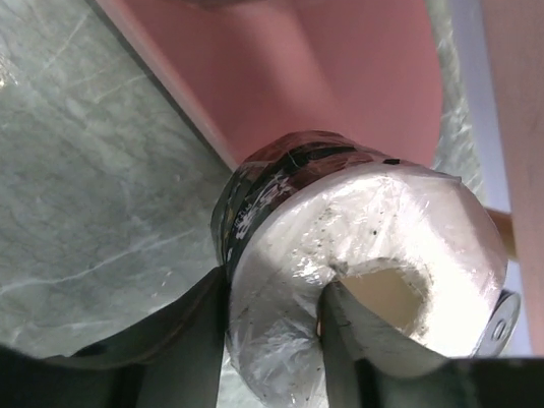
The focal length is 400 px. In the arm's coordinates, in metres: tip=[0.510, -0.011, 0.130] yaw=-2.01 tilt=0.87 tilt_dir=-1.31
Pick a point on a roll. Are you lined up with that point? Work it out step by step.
Roll: pixel (318, 211)
Where the gripper would land if lowered straight down: (152, 208)
Offset right in the image ≈ 0.001 m
Offset up in the image ≈ 0.031 m
Image right, in the arm's axes = (cos(yaw), sin(yaw)) = (cos(-2.01), sin(-2.01)) = (-0.425, -0.905)
Image up, in the arm's axes = (-sin(yaw), cos(yaw)) = (0.905, -0.425)
Move = offset right · image right + offset up · image up = 0.001 · (-0.425, -0.905) + 0.031 · (0.905, -0.425) = (0.028, -0.014) m
Target = tip + move = (0.510, -0.011) + (0.028, -0.014) = (0.538, -0.025) m
Distance to move = √(0.028² + (-0.014)²) = 0.031 m
Lined up (within 0.02 m)? 0.031 ≥ 0.02, so no
